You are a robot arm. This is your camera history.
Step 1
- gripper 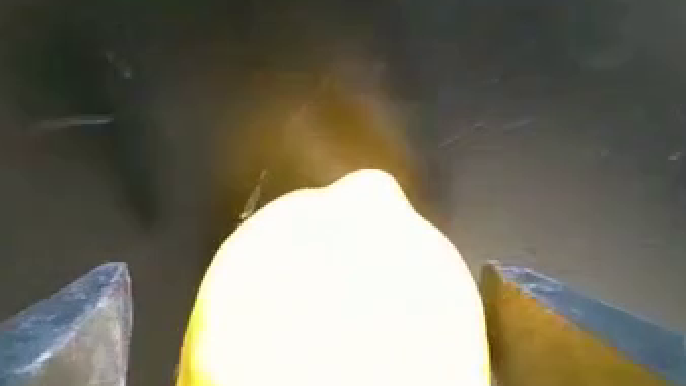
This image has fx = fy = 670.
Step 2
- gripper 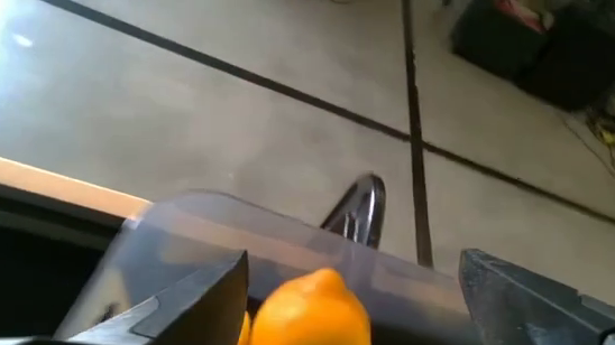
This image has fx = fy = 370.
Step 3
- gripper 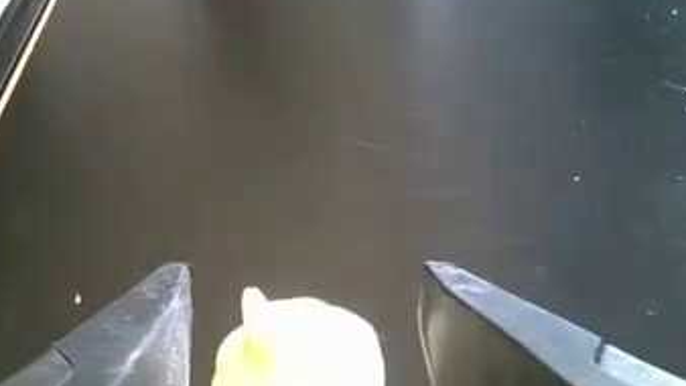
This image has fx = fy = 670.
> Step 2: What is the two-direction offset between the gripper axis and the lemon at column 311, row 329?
Correction is 1.6 centimetres left and 3.0 centimetres down.
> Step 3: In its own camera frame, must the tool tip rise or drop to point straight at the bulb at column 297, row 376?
Down in the wrist-cam view.
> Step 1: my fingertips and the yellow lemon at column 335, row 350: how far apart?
Close to 1.5 centimetres.
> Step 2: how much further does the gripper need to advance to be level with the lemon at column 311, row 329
0.7 centimetres along the approach axis.
